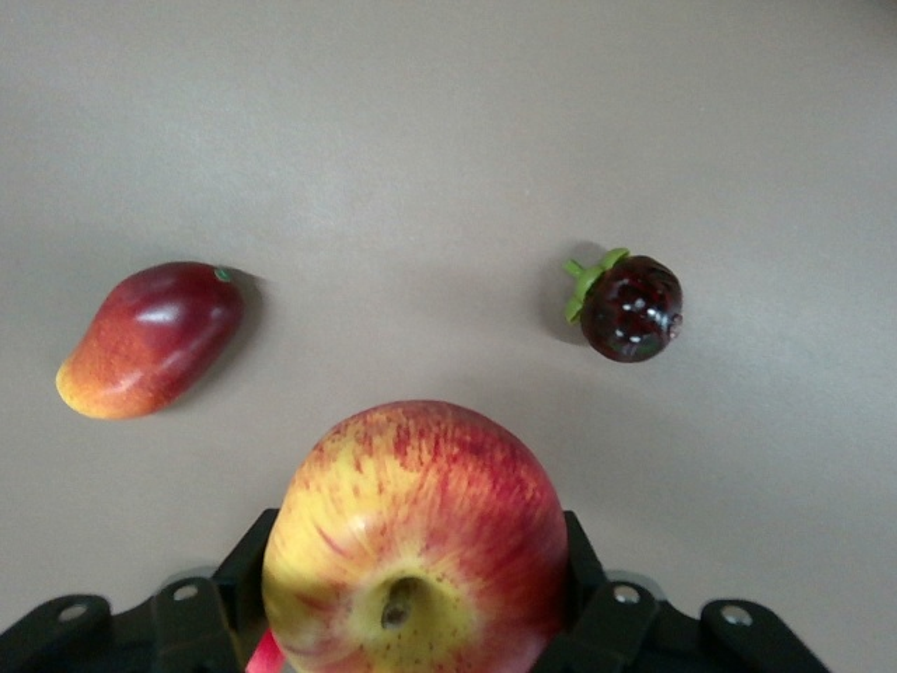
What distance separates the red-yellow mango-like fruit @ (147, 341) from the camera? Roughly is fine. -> 29 centimeters
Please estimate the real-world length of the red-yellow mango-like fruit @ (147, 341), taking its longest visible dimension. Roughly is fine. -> 11 centimeters
